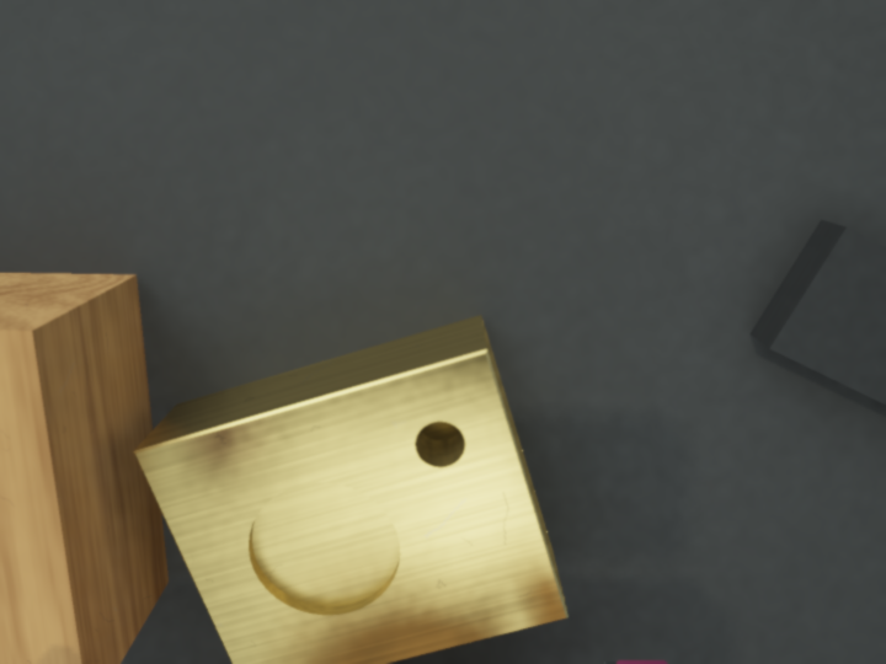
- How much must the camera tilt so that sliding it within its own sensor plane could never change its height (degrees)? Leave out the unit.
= 17
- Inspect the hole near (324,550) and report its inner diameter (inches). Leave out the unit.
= 1.3
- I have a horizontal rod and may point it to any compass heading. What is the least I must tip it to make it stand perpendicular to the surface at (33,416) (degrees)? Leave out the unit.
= 90
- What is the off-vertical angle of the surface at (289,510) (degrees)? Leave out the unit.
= 90
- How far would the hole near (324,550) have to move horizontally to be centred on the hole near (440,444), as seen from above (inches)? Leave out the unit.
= 1.4
